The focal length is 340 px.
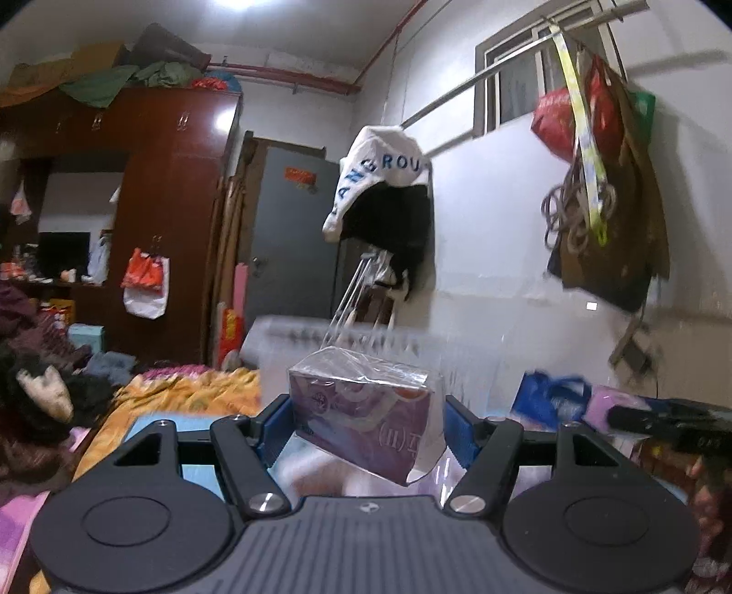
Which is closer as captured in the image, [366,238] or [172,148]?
[366,238]

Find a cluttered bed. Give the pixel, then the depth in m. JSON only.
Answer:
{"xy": [183, 389], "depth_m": 1.080}

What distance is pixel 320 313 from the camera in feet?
9.556

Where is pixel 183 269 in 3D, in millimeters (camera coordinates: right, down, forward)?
(-1287, -389, 2148)

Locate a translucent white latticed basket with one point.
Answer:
[366, 338]

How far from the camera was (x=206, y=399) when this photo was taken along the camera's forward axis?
1012 millimetres

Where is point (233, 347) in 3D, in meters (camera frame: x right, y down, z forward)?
(-1.037, 0.181, 2.545)

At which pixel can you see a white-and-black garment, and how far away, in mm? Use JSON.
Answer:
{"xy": [380, 183], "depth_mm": 1408}

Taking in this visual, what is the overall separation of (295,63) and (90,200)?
2.268 m

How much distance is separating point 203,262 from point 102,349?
99.7 centimetres

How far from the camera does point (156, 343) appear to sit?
6.988 feet

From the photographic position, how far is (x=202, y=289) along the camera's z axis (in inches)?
87.43

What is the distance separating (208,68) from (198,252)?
5.990 ft

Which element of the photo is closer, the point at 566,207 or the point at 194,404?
the point at 566,207

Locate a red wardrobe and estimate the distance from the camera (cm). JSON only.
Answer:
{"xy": [174, 206], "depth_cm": 205.0}

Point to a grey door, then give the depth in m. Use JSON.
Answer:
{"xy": [293, 238], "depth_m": 2.721}

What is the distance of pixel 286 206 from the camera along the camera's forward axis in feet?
8.672

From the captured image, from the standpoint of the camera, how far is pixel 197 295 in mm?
2213

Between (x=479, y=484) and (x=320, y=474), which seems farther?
(x=320, y=474)

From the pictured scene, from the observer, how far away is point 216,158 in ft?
6.890

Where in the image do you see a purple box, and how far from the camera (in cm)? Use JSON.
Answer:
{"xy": [366, 430], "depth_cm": 13.5}

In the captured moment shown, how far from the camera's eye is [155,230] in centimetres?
202.6

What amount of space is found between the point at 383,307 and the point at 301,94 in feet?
7.887
